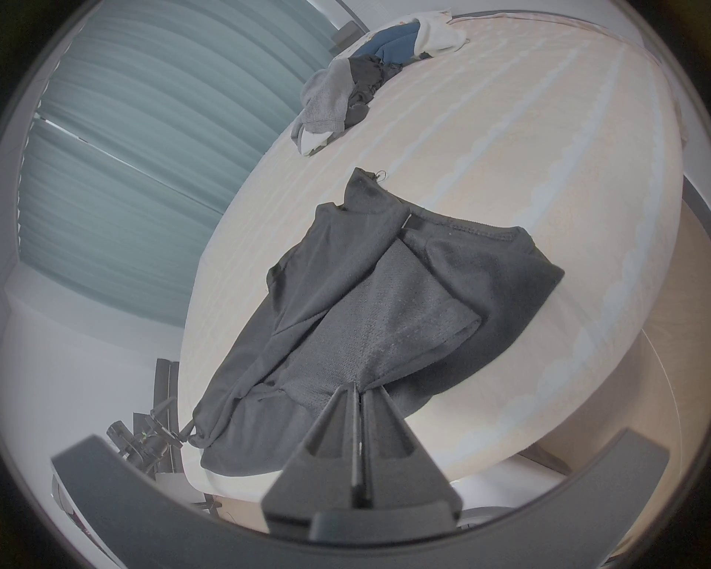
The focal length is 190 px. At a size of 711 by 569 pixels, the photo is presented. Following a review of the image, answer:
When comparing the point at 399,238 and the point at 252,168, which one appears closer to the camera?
the point at 399,238

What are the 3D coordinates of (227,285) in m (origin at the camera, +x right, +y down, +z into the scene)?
(-0.330, 0.002, 0.439)

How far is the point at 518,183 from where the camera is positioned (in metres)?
0.105

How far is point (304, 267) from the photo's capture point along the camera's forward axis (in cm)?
21.5

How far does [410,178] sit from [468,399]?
194 mm

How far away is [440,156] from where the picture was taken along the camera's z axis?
0.531 feet

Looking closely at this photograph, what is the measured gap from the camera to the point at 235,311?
347mm

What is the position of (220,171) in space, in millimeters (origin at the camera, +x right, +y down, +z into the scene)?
(-1025, -860, 1140)

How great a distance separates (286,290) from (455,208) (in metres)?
0.195

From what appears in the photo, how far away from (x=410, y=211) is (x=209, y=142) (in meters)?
1.661

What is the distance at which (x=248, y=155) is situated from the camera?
1159 millimetres

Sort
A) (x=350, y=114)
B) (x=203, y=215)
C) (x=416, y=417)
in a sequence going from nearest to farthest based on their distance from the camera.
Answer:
(x=416, y=417), (x=350, y=114), (x=203, y=215)

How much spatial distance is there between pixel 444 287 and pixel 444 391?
0.209 ft

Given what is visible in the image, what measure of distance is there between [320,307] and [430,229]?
0.113 m

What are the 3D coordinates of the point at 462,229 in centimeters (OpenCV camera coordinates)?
(7.7, -4.0, 12.5)

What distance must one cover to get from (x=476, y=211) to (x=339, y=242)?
126 mm

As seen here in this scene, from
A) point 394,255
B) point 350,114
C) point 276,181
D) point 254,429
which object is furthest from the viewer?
point 276,181

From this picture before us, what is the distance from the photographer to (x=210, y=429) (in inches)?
9.67

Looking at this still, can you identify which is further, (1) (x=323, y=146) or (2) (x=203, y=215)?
(2) (x=203, y=215)

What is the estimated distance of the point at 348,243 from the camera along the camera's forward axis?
0.179 m

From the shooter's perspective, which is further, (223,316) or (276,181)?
(276,181)

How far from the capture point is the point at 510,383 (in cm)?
7.8

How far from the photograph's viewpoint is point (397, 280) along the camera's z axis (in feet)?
0.414
